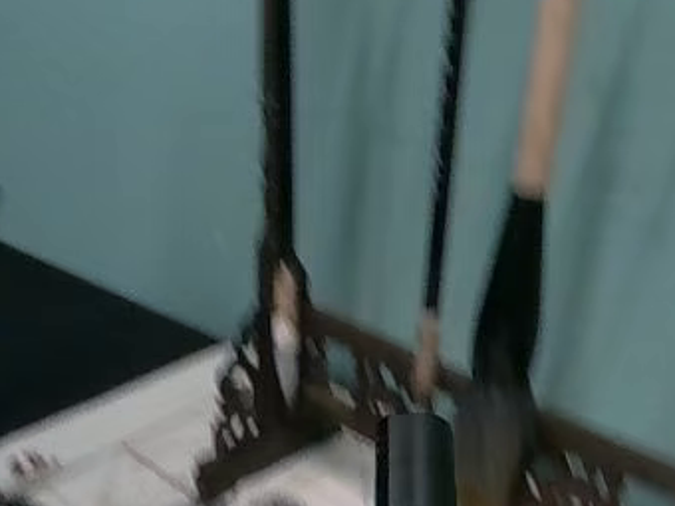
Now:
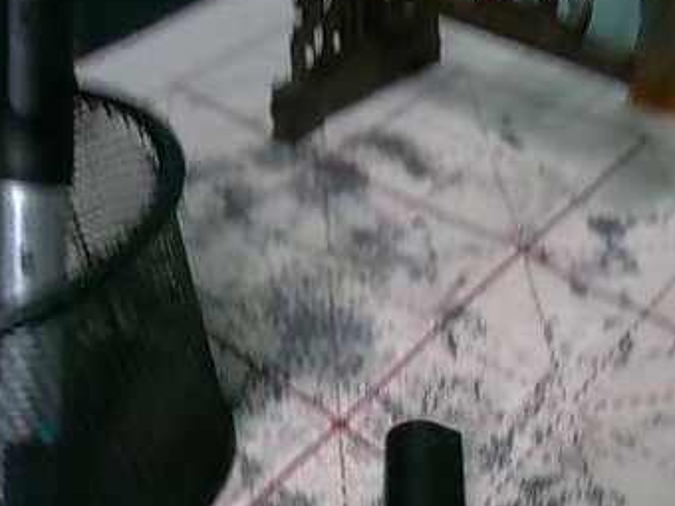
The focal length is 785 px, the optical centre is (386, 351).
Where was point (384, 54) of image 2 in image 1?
[291, 434]
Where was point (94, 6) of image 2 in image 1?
[72, 368]
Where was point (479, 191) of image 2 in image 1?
out of view
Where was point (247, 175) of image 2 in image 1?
out of view
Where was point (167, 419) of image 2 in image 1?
out of view
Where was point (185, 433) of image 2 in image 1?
out of view
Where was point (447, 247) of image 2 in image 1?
out of view
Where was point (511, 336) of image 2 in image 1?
out of view
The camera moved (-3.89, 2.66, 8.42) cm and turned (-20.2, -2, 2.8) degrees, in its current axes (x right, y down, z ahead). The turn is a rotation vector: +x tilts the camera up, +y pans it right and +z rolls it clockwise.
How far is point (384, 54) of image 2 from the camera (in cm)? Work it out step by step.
Same point in image 1: (291, 434)
Lens distortion: small
Without the rotation = (291, 434) rotated by (20.2, 2, -2.8) degrees = (314, 157)
Parallax in y = 157 − 54 = 103 px
Pixels from centre = 157 − 351 = -194 px
Depth = (focal length × move down − pixels from centre × move ahead) / parallax = (785 × 2.66 − (-194) × 8.42) / 103 = (2088.1 − (-1633.48)) / 103 = 3721.58 / 103 = 36.1 cm
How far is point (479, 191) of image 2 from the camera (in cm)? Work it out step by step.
Same point in image 1: out of view, so can't triangulate
Estimated depth ≈ 31.1 cm
